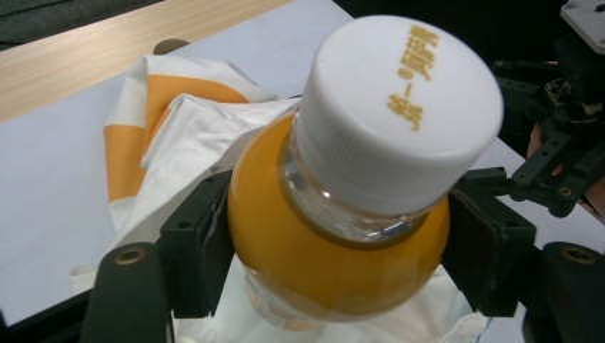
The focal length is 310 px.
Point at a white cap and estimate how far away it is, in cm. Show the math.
Pixel: (400, 117)
Endpoints: (321, 47), (458, 177)
Span in pixels = sqrt((458 - 321)^2 + (177 - 47)^2) = 189 px
Actual span ≈ 3.0 cm
Depth = focal length * actual span / span in pixels = 310 * 3.0 / 189 = 4.9 cm
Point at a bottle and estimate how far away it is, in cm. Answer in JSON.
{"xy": [347, 172], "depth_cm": 5.1}
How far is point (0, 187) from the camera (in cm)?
24.0
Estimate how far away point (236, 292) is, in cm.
20.6
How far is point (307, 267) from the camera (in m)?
0.069
